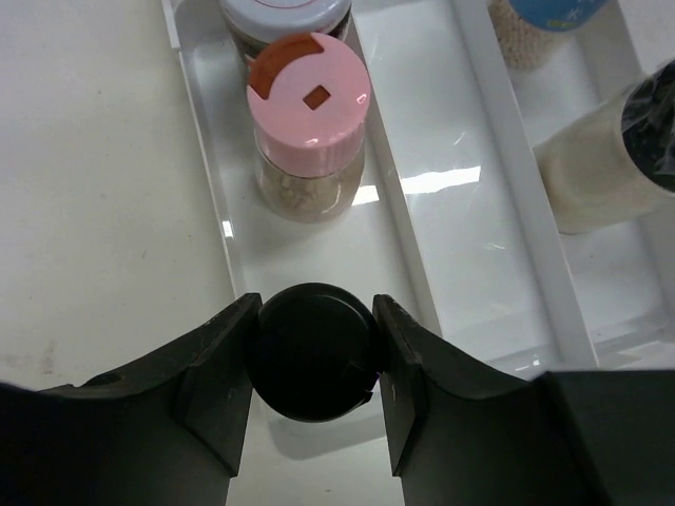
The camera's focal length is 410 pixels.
Prompt: what is distance of the spot at [38, 268] to the camera
Report lengths in centimeters. A rough figure will do.
Response: 25 cm.

Prompt: Let me know the depth of the spot at [198, 470]. Report lengths in centimeters. A rough figure will do.
Response: 8 cm.

Prompt: Let me know the depth of the spot at [176, 490]. Report lengths in centimeters. A rough figure will do.
Response: 8 cm.

Prompt: Camera-to-spot at [352, 367] range in centimeters? A rough figure will do.
Response: 12 cm.

Prompt: What's the distance from my viewpoint to the spot at [216, 397] in centimeters? A rough figure will do.
Response: 10 cm.

Prompt: The spot at [176, 490] from the spot at [283, 489], distance in centimeters? A rough figure will do.
Response: 19 cm.

